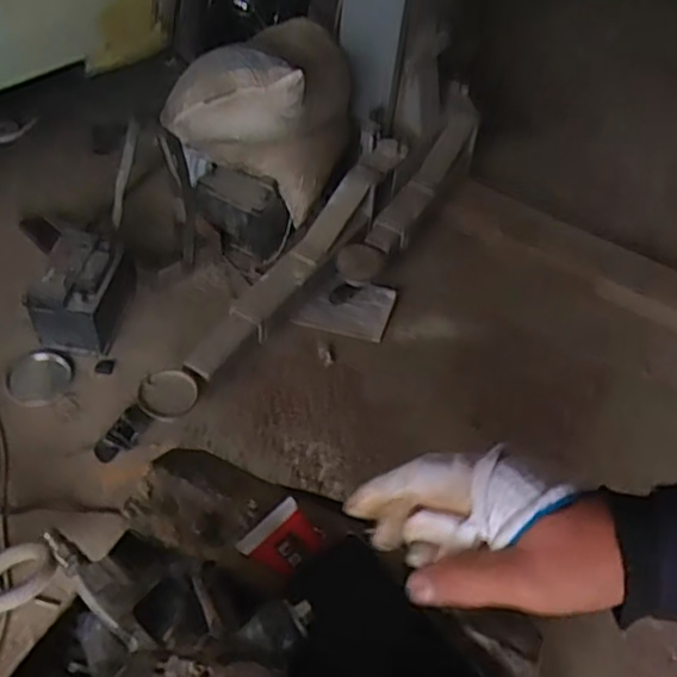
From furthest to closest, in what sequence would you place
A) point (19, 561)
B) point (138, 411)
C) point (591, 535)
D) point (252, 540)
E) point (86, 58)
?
point (86, 58) → point (138, 411) → point (19, 561) → point (252, 540) → point (591, 535)

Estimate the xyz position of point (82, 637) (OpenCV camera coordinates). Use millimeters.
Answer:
(-182, 213, 517)

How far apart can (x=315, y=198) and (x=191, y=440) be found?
74.1cm

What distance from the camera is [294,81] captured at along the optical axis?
5.355ft

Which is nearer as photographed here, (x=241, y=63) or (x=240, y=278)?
(x=241, y=63)

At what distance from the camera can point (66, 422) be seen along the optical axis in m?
1.613

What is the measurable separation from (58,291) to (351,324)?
27.93 inches

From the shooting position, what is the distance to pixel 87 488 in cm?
151.2

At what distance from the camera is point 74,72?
7.133 feet

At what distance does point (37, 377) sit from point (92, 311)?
21.5 cm

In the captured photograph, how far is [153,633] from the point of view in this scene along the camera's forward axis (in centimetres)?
48.1

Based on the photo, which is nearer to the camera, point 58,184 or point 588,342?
point 588,342

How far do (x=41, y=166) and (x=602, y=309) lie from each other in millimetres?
1676

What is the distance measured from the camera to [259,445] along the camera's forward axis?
159.5 centimetres

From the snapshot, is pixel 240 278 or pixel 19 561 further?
pixel 240 278

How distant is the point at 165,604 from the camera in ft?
1.623

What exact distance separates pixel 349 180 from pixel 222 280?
44.3 centimetres

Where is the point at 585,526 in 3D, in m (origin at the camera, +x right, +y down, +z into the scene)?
(0.132, 0.100, 0.386)

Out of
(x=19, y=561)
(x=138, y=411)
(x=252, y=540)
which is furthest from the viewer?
(x=138, y=411)

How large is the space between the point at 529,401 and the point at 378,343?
40.7 centimetres

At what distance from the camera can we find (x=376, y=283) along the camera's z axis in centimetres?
192.1

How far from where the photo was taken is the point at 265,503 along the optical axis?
1.829 ft

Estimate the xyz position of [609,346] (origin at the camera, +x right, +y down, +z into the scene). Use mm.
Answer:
(687, 20, 1834)
